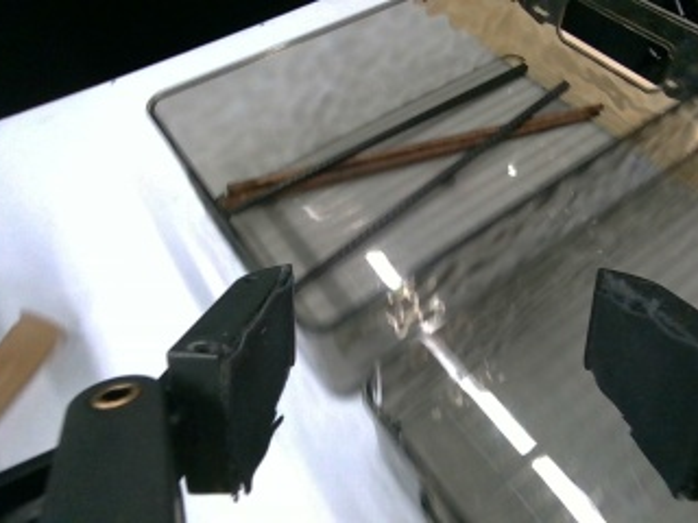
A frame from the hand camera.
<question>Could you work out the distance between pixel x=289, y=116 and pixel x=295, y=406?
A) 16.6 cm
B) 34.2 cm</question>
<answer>A)</answer>
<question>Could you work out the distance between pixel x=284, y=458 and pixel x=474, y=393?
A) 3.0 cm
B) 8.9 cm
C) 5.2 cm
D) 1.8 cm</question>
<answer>B)</answer>
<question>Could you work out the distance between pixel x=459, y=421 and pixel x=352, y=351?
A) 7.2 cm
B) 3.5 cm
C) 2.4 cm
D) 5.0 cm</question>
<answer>A)</answer>
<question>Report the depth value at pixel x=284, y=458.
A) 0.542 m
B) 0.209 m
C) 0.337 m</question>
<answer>B)</answer>
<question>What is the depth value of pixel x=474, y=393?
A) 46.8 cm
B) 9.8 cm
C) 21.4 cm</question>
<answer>C)</answer>
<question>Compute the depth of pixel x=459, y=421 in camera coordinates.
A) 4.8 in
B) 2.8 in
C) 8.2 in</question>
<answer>C)</answer>
